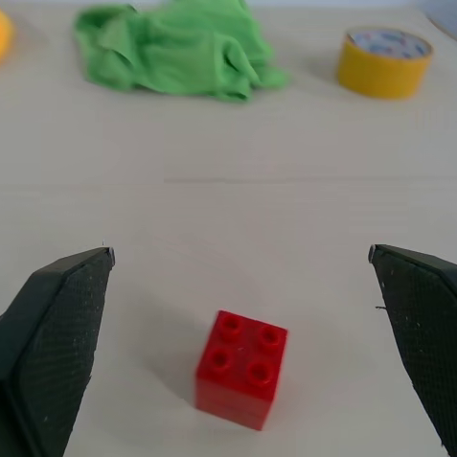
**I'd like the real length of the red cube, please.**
0.046m

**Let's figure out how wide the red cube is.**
0.031m

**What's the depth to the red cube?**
0.151m

